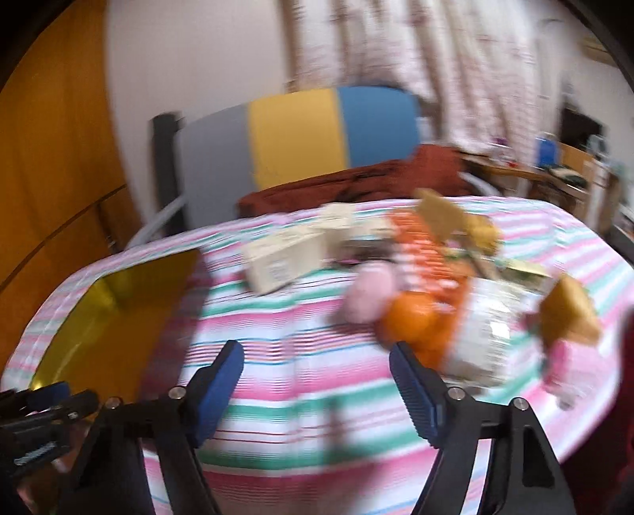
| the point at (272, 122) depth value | 85.8cm |
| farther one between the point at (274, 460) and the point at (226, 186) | The point at (226, 186) |
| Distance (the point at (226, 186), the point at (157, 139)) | 52.4cm |
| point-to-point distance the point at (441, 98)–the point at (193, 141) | 118.1cm |
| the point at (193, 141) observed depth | 87.9cm |
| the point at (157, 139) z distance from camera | 90.0cm |
